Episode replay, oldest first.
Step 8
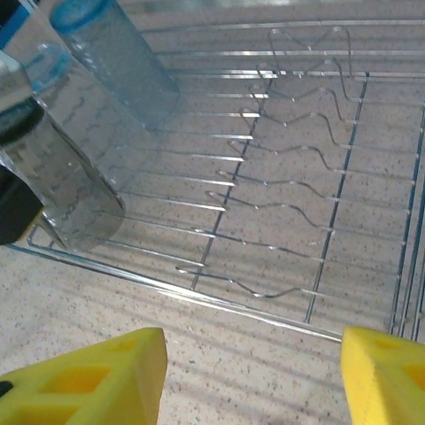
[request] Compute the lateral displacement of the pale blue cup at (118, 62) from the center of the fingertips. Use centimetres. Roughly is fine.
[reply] left by 14 cm
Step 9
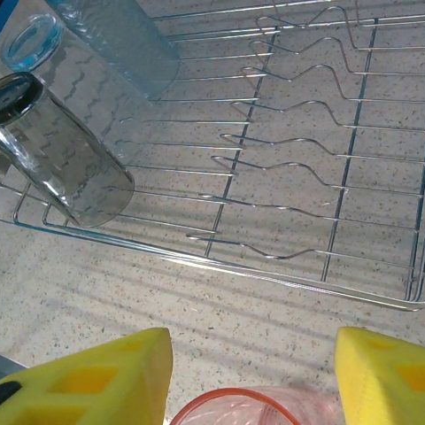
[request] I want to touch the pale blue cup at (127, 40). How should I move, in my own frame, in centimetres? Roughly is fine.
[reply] left by 13 cm, up by 8 cm, forward by 34 cm
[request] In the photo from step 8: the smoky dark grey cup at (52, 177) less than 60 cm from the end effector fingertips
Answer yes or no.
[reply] yes
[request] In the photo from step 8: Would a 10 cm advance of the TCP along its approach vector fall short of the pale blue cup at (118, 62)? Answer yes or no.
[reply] yes
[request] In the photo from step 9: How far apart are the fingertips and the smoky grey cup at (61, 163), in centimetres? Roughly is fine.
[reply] 27 cm
